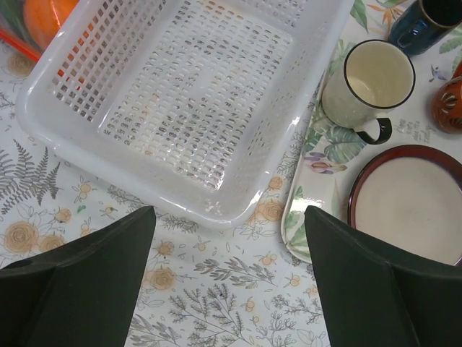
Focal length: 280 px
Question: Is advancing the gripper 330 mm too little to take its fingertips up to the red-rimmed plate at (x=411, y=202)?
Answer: no

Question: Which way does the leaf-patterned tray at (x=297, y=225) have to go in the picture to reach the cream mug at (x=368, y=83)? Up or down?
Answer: up

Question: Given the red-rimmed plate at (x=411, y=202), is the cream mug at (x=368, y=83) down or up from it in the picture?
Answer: up

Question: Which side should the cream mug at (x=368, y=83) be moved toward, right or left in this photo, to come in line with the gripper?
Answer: left

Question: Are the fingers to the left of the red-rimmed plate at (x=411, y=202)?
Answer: yes

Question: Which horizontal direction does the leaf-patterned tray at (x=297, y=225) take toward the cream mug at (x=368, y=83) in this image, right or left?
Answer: right

